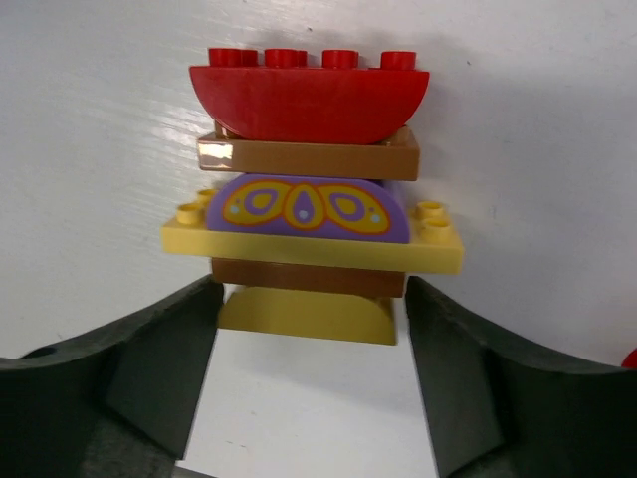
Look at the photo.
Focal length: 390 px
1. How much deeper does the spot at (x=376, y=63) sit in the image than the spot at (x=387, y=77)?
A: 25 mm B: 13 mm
A
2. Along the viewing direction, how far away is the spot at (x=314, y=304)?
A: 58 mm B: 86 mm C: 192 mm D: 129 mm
D
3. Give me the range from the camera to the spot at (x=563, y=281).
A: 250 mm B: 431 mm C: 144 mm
C
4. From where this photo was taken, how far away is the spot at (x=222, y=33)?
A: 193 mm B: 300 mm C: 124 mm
C
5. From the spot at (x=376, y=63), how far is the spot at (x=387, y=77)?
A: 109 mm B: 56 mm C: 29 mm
C
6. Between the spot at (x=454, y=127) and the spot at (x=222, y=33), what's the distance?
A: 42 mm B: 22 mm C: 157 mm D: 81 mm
D
